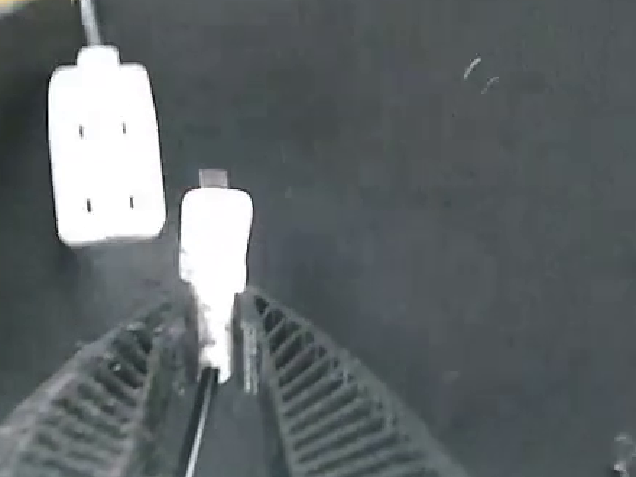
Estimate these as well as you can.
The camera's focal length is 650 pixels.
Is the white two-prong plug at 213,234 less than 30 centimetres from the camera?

yes

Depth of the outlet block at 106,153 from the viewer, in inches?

7.1

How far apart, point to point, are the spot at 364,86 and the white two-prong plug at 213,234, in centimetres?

11.0

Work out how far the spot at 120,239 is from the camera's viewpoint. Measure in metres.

0.187

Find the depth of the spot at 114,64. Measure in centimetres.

19.2

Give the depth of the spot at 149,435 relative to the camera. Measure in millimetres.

96

